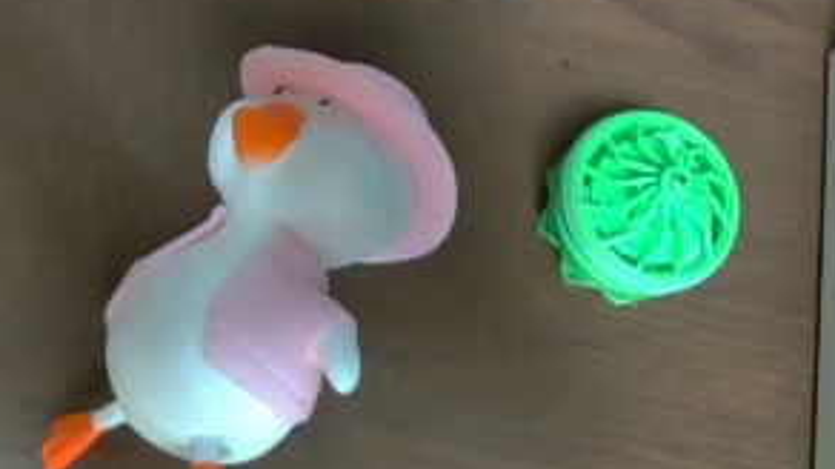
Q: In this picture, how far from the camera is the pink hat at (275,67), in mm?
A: Estimated at 224 millimetres.
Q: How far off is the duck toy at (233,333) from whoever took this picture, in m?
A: The duck toy at (233,333) sits about 0.205 metres away.
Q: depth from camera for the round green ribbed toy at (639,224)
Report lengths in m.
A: Maybe 0.251 metres.
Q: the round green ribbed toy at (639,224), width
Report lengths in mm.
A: About 52 millimetres, judging by the image.
